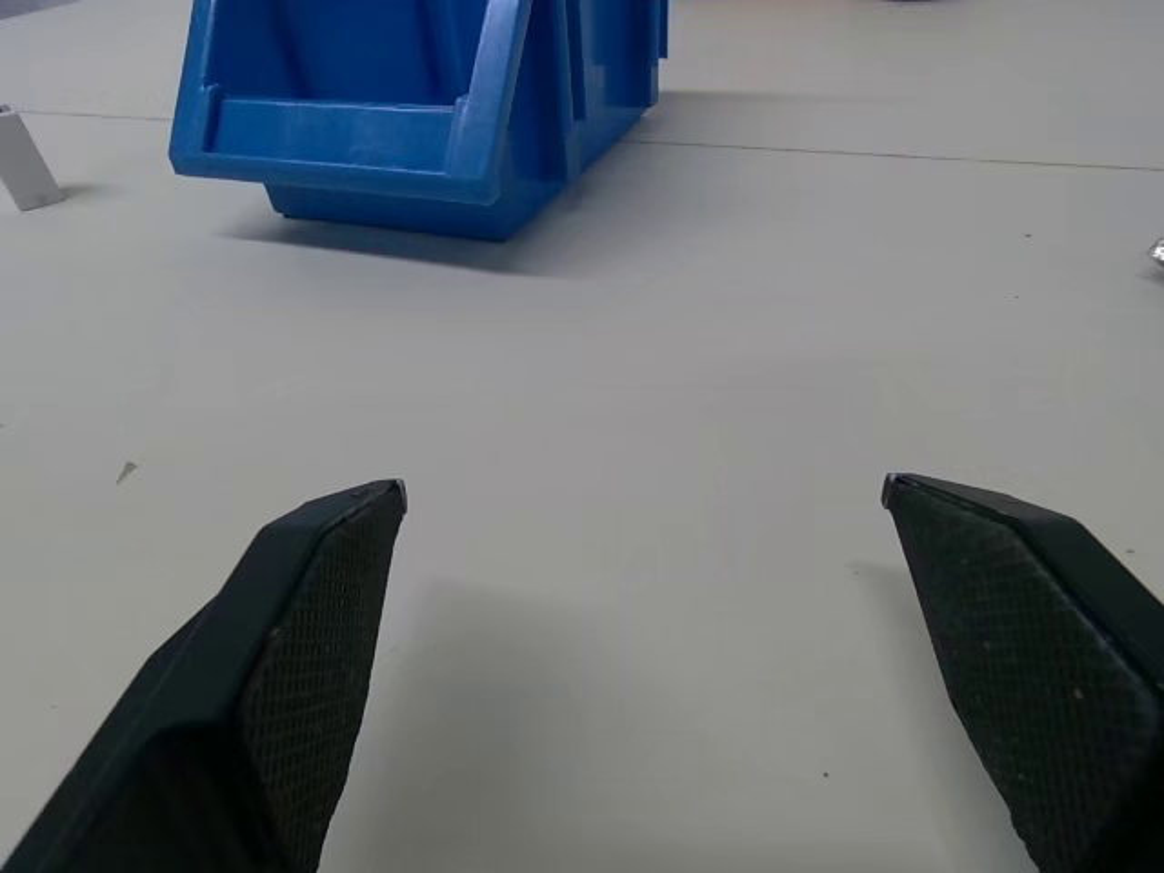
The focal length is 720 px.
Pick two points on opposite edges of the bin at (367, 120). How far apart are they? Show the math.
True size ≈ 16.5 cm
Endpoints: (173, 120), (637, 120)
Size in pixels = 637 − 173 = 464 px
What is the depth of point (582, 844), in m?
0.088
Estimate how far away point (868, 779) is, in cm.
9.3
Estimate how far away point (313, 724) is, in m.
0.069
